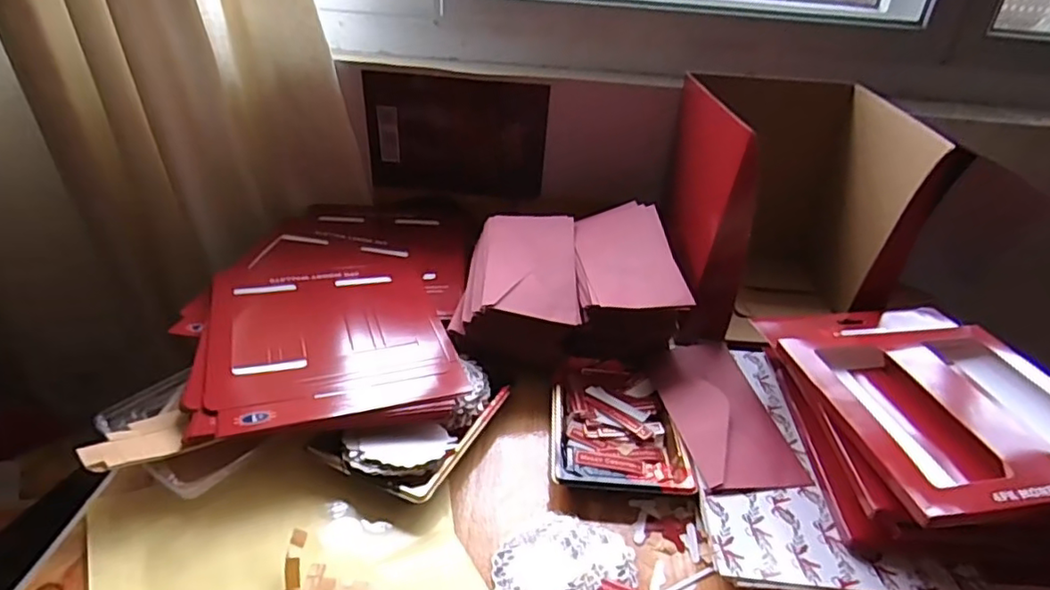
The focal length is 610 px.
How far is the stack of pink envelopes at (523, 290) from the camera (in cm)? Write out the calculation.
Edges: (522, 215), (522, 364)
Physical span ≈ 15.7 cm
Span in pixels = 364 − 215 = 149 px
Depth = focal length × physical span ÷ span in pixels = 610 × 15.7 ÷ 149 = 64.3 cm
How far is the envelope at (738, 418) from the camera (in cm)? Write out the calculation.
Edges: (672, 348), (762, 490)
Physical span ≈ 15.1 cm
Span in pixels = √((762 − 672)² + (490 − 348)²) = 168 px
Depth = focal length × physical span ÷ span in pixels = 610 × 15.1 ÷ 168 = 54.8 cm
